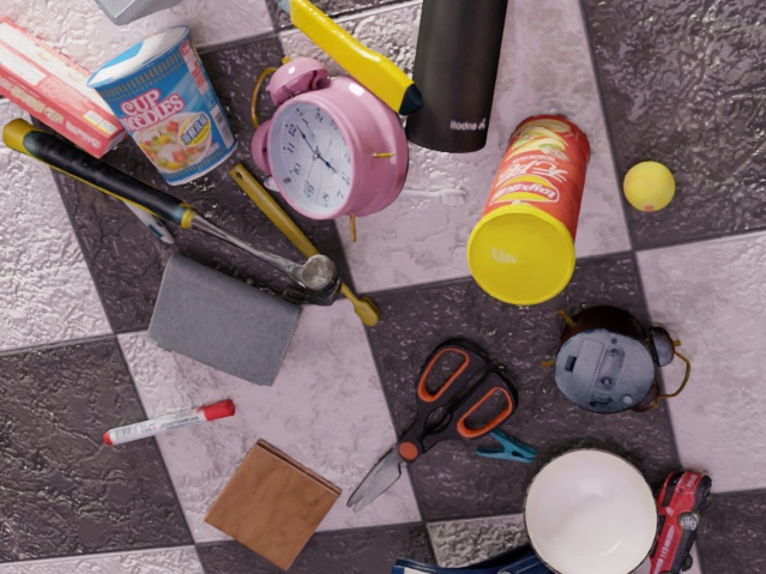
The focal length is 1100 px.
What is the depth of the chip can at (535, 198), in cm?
81.7
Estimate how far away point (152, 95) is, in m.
0.877
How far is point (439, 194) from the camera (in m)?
0.945
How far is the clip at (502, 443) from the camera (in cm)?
101.8
